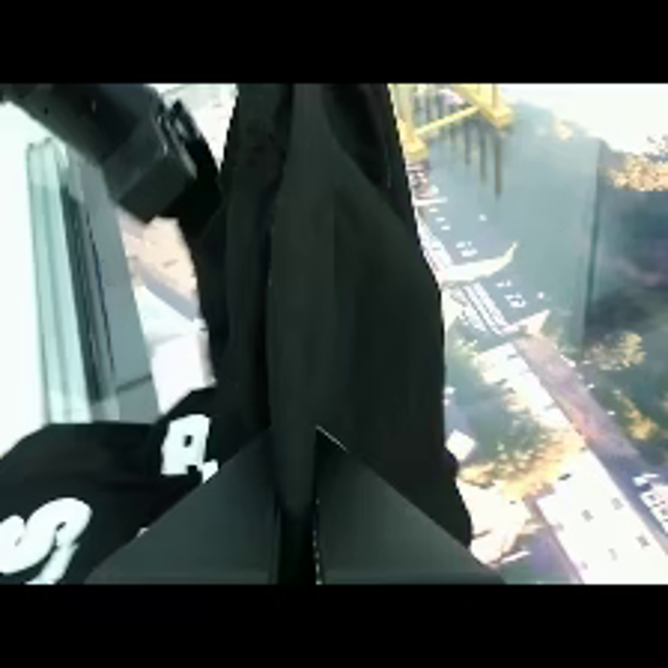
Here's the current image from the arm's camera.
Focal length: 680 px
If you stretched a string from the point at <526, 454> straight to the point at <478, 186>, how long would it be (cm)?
Looks like 33.6 centimeters.
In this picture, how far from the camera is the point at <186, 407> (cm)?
Maybe 58.1 centimeters.
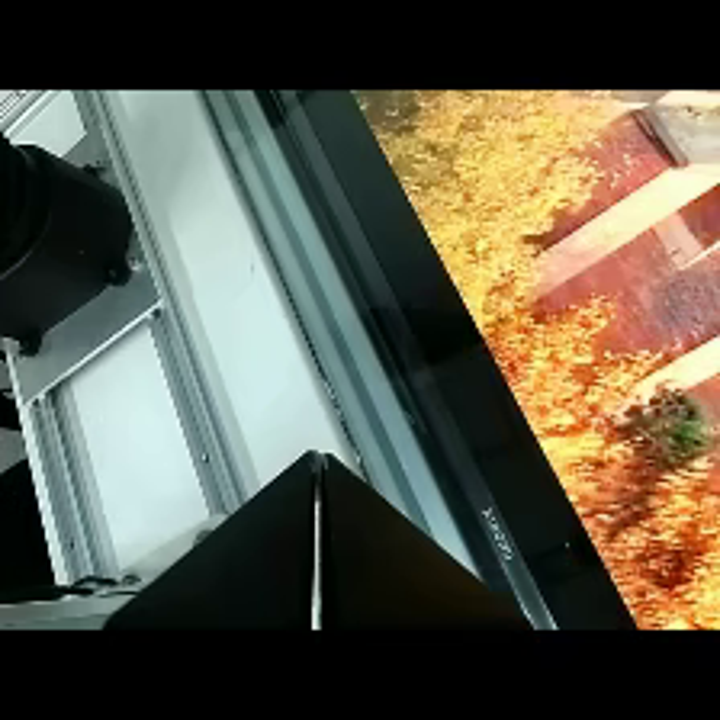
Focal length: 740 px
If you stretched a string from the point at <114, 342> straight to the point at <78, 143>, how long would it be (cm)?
Looks like 20.4 centimeters.
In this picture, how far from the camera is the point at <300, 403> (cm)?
Maybe 43.1 centimeters.
